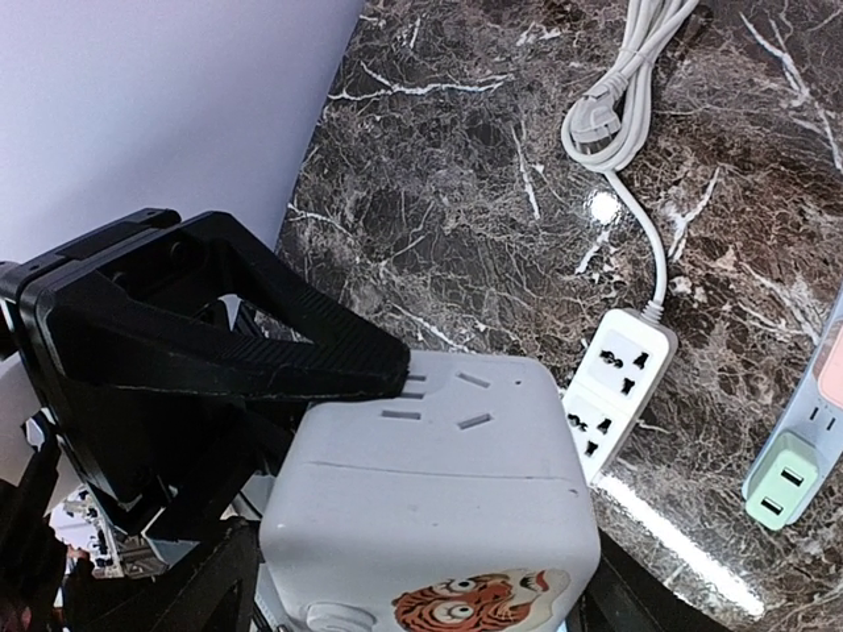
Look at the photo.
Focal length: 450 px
Operator: If the robot collected items in top-down order as shown in the photo, which of the tiger sticker at (510, 599) or the white cube socket adapter at (435, 503) would be collected later?
Robot: The tiger sticker
Operator: Suppose one were moved onto the camera's line of sight to the other, both keeping their distances. Which of the plug at (785, 474) or the tiger sticker at (510, 599) would do the blocking?
Robot: The tiger sticker
Operator: If the arm on the image's right takes whichever of the two is further right, which does it take, the white cube socket adapter at (435, 503) or the white power strip at (630, 352)?
Robot: The white power strip
Operator: To list the plug at (785, 474) ahead of the white cube socket adapter at (435, 503) when naming things across the image from one edge to the other, which edge, left or right, do you begin at?
Robot: Right
